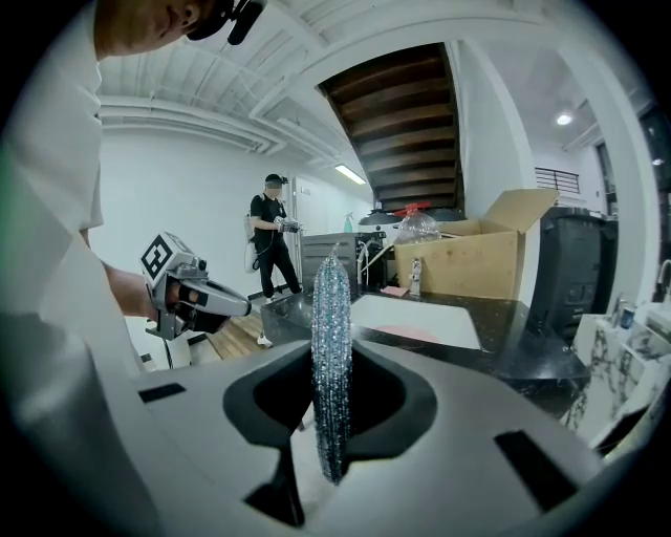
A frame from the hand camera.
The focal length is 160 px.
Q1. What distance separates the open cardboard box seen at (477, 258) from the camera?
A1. 0.528 m from the camera.

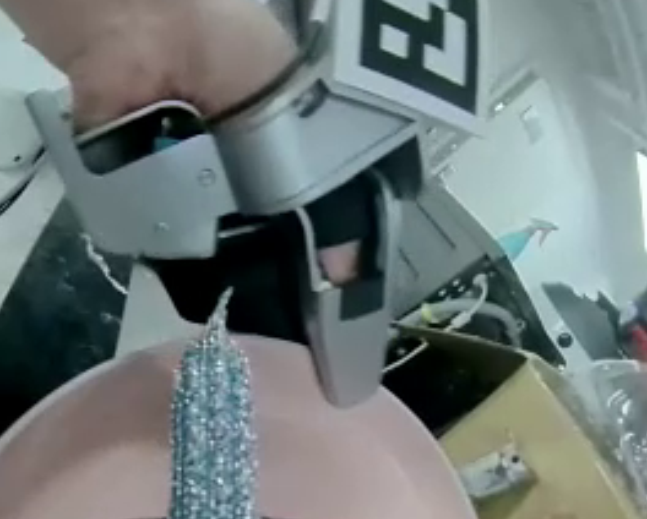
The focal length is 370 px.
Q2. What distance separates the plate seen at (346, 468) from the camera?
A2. 0.181 m from the camera.

